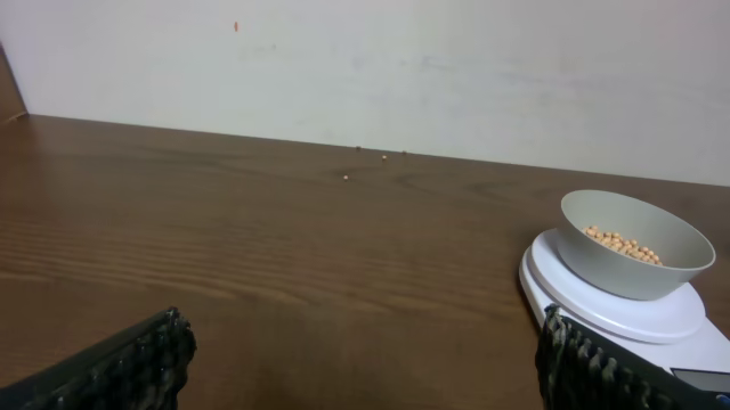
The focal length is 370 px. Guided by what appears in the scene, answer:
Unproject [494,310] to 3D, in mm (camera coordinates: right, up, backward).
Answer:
(115, -94, -334)

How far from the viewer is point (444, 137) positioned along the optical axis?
1.975 ft

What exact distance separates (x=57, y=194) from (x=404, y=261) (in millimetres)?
397

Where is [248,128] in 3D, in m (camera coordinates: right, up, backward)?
(-0.193, 0.126, -0.598)

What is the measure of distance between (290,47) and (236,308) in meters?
0.390

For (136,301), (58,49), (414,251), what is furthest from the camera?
(58,49)

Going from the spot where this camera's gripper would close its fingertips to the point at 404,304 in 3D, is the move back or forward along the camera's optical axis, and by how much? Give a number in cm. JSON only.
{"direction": "forward", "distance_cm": 23.4}

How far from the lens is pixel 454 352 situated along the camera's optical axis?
291mm

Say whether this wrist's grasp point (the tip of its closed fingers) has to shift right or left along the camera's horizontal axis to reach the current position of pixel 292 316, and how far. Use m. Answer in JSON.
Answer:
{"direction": "left", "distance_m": 0.061}

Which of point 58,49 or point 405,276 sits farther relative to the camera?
point 58,49

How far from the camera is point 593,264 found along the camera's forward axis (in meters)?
0.302

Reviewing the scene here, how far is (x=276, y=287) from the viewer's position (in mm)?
330

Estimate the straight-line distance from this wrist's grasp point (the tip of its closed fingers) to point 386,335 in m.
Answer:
0.216

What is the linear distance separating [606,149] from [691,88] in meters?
0.140

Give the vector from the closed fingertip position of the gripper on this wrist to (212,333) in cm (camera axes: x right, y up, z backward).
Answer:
(-11.8, -6.4, -18.7)

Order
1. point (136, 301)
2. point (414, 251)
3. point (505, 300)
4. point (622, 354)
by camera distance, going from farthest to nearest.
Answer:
point (414, 251)
point (505, 300)
point (136, 301)
point (622, 354)

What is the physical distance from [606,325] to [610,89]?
426mm

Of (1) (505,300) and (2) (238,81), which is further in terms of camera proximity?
(2) (238,81)

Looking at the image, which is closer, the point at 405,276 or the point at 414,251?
the point at 405,276

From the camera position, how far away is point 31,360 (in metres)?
0.249

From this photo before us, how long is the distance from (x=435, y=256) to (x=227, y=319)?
210 mm

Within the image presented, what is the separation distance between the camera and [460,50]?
0.535m

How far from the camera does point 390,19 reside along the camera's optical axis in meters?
0.516

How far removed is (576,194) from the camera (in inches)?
14.27

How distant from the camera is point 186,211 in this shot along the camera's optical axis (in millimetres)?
414

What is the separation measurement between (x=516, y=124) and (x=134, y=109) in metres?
0.610

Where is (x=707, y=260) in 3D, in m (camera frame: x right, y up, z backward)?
(0.271, -0.043, -0.291)
